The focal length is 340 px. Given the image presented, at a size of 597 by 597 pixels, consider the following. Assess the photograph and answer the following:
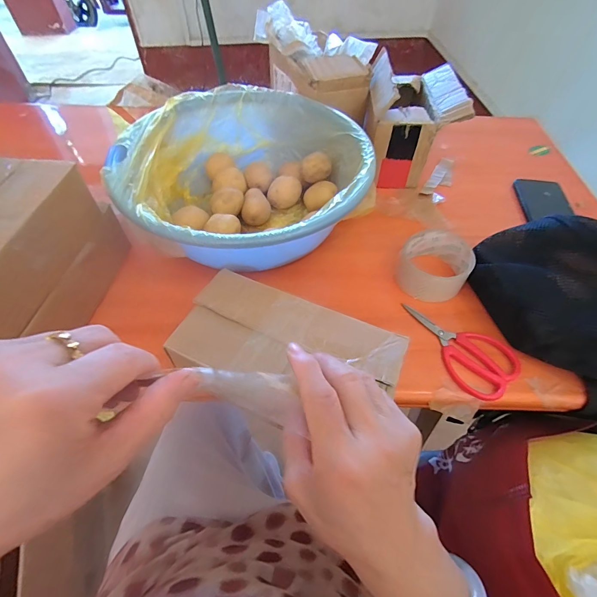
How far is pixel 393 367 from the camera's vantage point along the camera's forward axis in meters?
0.31

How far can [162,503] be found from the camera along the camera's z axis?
1.498 ft

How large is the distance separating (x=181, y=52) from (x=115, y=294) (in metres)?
2.12

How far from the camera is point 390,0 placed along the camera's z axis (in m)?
1.85

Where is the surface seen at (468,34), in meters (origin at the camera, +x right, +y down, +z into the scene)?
(0.823, -1.279, 1.662)

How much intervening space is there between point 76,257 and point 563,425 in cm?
59.2

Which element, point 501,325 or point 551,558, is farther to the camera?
point 501,325

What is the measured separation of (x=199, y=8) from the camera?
59.94 inches

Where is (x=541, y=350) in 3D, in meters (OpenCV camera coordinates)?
(0.268, 0.057, 0.378)

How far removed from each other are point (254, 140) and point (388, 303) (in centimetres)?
35.5

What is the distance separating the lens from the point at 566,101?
1.28 m

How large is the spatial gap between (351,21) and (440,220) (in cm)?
200.9

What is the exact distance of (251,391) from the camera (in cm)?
19.1

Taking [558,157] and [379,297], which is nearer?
[379,297]

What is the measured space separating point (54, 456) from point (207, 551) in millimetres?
306

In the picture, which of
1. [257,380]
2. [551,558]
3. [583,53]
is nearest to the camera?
[257,380]

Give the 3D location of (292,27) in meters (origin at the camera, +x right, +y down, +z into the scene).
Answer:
(-0.011, -0.459, 0.581)

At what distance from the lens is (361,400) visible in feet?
0.65

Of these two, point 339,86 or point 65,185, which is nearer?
point 65,185

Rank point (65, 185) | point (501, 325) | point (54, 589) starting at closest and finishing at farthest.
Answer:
point (65, 185)
point (501, 325)
point (54, 589)

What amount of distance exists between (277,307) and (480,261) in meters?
0.26

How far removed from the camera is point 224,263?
41.7 centimetres

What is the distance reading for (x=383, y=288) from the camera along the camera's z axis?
0.46 m
